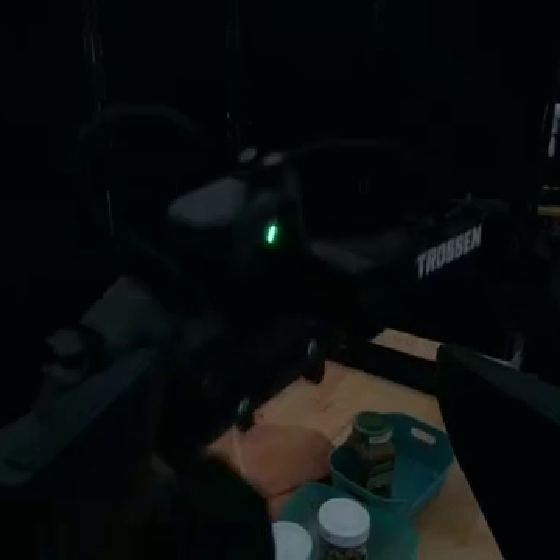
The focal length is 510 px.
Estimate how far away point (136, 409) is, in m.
0.089
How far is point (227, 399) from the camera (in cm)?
26.9
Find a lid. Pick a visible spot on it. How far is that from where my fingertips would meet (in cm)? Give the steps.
Where the fingertips would meet: pixel (301, 372), depth: about 11.0 cm
Lid: pixel (343, 515), depth: about 44.2 cm
Forward = object depth - fingertip depth = 44.2 - 11.0 = 33.2 cm
Right of the fingertips: about 6.7 cm
Down from the fingertips: about 18.5 cm
Straight-line distance = sqrt(forward^2 + right^2 + down^2) = sqrt(33.2^2 + 6.7^2 + 18.5^2) = 38.6 cm
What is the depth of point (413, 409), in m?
0.772
